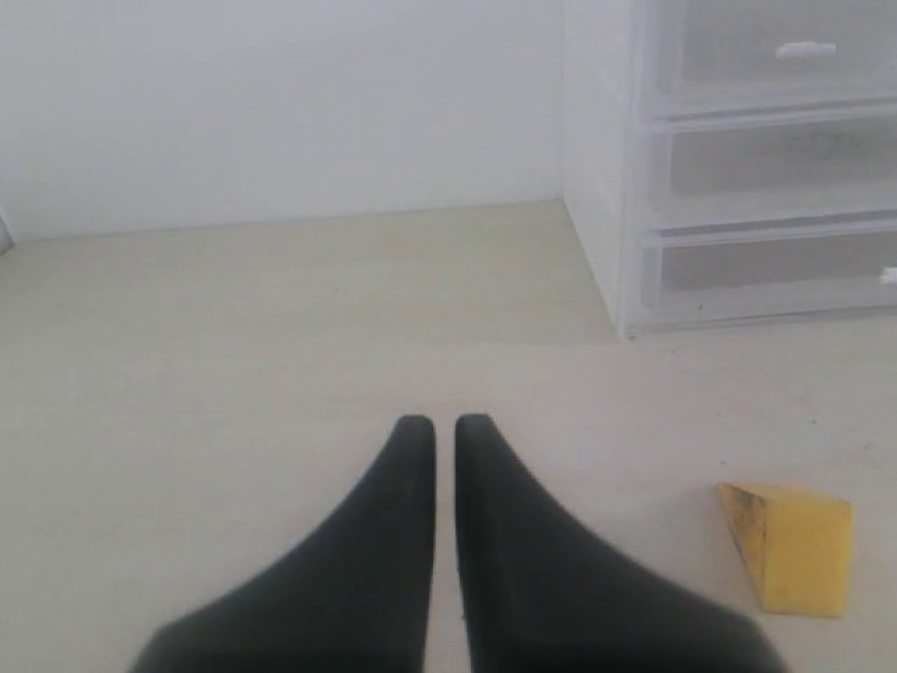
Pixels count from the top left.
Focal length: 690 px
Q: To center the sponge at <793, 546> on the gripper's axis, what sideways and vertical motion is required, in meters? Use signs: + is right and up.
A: (0.140, -0.119)
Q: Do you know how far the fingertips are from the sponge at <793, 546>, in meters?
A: 0.225
